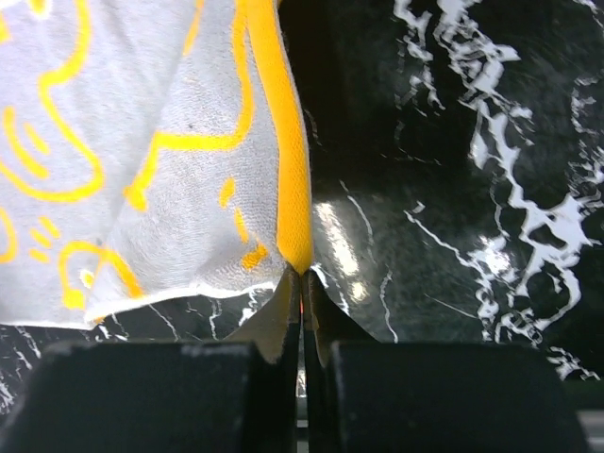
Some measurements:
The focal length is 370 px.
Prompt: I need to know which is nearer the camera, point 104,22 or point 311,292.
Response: point 311,292

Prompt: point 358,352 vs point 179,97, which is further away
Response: point 179,97

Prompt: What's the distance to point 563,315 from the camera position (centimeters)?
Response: 19.1 cm

